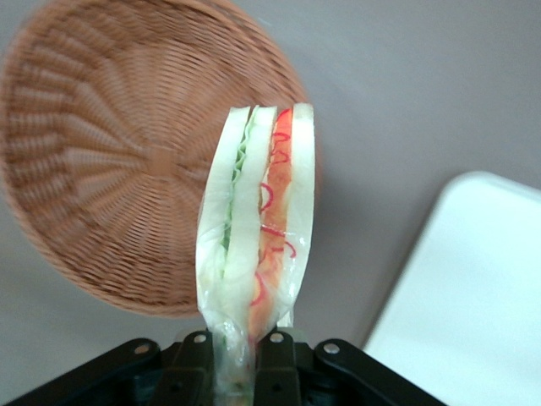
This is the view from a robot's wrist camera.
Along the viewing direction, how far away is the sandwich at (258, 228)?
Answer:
14.4cm
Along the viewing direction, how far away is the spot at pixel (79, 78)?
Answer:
30.6cm
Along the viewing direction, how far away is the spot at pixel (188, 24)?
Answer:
26.5cm
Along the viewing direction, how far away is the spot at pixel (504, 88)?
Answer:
29.0cm
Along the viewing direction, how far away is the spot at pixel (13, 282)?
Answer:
39.4cm
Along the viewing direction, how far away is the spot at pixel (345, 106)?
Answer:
30.7cm
